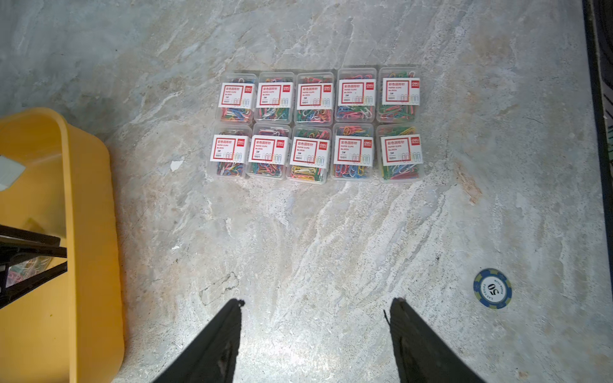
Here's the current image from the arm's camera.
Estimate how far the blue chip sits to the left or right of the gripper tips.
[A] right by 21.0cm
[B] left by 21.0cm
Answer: A
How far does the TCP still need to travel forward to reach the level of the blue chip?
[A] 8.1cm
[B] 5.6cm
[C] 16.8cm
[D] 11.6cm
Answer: D
